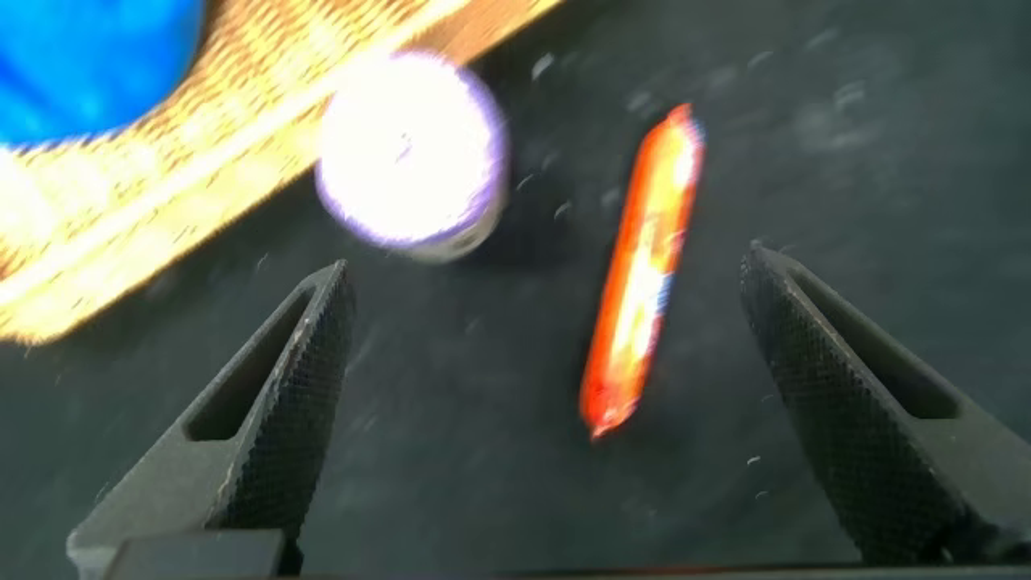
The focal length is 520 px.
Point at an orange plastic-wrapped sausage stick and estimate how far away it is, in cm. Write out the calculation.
Location: (661, 198)
Endpoints: (611, 264), (671, 279)
Span in the image = √((671 − 611)² + (279 − 264)²) = 62 px
Physical span ≈ 3.1 cm
Depth = focal length × physical span ÷ span in the image = 520 × 3.1 ÷ 62 = 26.0 cm
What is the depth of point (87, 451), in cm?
28.0
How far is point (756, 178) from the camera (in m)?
0.295
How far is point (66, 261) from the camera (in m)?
0.211
